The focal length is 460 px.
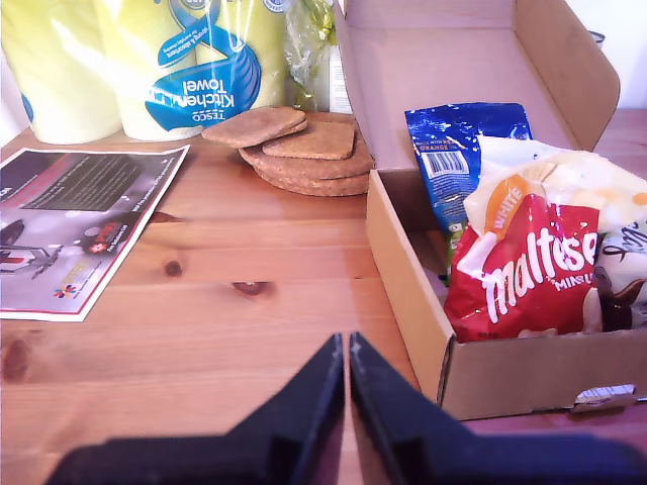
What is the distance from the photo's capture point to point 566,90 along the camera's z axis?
1.428 feet

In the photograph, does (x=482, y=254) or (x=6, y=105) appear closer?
(x=482, y=254)

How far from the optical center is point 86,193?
1.457 ft

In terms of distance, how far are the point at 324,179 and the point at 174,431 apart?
292mm

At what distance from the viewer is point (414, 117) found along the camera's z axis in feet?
1.28

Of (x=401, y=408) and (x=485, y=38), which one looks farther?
(x=485, y=38)

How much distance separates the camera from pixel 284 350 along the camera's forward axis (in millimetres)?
285

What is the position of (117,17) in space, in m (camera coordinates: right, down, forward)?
(-0.230, -0.249, 0.497)

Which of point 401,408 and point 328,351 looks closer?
point 401,408

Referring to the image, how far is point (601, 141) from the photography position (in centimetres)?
57.1

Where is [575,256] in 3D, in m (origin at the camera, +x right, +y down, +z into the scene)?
(0.123, 0.004, 0.231)

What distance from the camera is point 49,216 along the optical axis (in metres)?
0.41

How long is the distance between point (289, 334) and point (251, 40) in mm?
394

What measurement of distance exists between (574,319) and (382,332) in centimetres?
11.2

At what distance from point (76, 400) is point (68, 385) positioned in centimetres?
1.4

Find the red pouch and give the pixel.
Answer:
[526,278]

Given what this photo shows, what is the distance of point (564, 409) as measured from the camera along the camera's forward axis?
10.04 inches

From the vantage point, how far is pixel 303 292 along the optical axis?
331 mm
